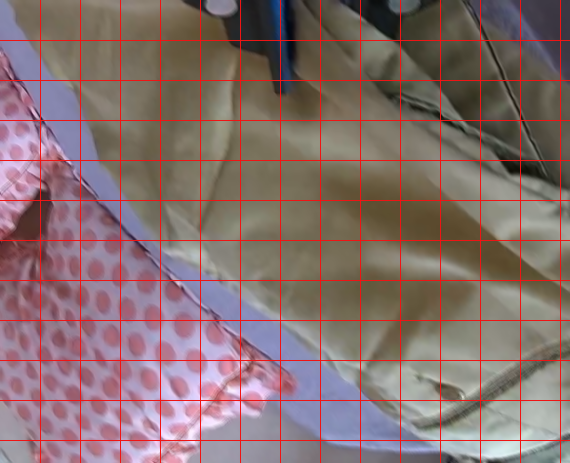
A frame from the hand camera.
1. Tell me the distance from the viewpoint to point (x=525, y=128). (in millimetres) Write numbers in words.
Ninety-one millimetres.
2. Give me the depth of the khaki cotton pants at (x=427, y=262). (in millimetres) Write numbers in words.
One hundred thirty-two millimetres.
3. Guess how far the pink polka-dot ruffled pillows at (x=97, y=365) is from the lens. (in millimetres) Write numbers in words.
Four hundred seventy-seven millimetres.
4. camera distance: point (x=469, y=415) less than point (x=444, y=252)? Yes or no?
No.
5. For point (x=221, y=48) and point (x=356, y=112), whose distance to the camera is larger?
Point (x=221, y=48).
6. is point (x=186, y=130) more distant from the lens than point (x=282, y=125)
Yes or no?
Yes.
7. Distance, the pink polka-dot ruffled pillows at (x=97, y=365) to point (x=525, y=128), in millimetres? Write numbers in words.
Five hundred forty-six millimetres.
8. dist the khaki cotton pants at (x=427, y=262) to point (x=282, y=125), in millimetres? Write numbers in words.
Seventy-three millimetres.
